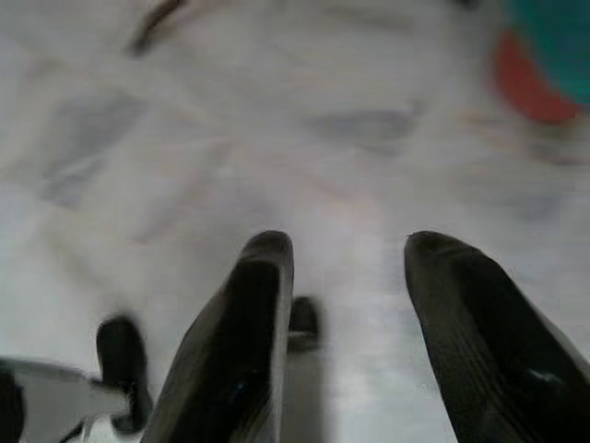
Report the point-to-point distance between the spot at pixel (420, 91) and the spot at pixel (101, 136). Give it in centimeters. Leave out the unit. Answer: 64.0
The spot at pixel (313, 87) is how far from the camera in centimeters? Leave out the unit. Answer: 72.4
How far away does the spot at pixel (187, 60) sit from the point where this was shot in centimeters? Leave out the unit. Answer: 74.1
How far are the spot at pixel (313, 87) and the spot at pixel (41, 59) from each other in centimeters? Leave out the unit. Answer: 57.4
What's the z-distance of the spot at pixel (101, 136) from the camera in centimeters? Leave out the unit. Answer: 72.9
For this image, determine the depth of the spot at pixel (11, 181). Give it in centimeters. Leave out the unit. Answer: 72.8
